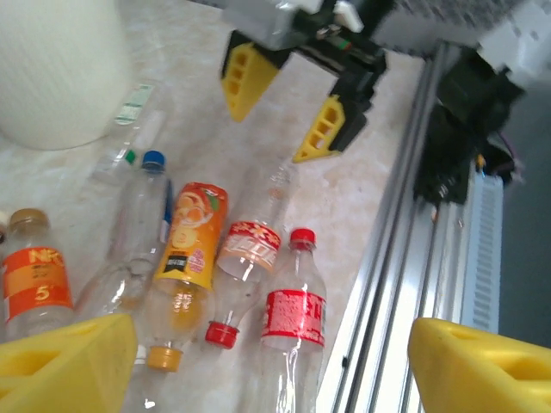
If the blue-capped bottle at column 117, row 288 were pushed directly toward the centre of the photo, which way would it move in the image, right or left?
1) right
2) left
Answer:
1
If this photo were mirrored side-to-side, on which side of centre would the orange juice bottle at column 178, row 296 be: left or right?
1) left
2) right
Answer:
2
Between the blue-capped bottle at column 117, row 288 and the image centre, which has the smaller pixel x-coordinate, the object or the centre?
1) the centre
2) the object
Answer:
2
